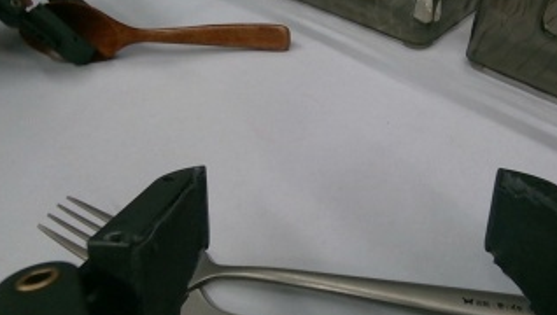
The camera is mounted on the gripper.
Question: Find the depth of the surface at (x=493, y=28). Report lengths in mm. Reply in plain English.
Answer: Looks like 185 millimetres.

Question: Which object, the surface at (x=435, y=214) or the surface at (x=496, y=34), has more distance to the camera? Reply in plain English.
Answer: The farther one is the surface at (x=496, y=34).

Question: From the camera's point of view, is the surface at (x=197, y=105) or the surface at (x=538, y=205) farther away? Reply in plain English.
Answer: The surface at (x=197, y=105) is further.

